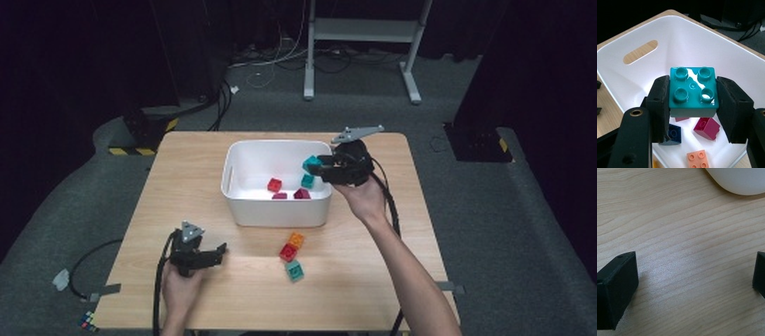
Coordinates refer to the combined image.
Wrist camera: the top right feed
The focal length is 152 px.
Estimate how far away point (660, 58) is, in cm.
35.9
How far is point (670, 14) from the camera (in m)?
0.601
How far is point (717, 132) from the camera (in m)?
0.286
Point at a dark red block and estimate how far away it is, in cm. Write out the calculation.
Location: (706, 128)
Endpoints: (697, 122), (717, 132)
Apparent size = √((717 − 697)² + (132 − 122)²) = 22 px
Actual size ≈ 4.1 cm
Depth = focal length × actual size / apparent size = 152 × 4.1 / 22 = 28.3 cm
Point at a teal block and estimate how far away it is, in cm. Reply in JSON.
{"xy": [693, 92], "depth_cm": 10.3}
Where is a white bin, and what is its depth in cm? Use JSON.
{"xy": [756, 75], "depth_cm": 22.6}
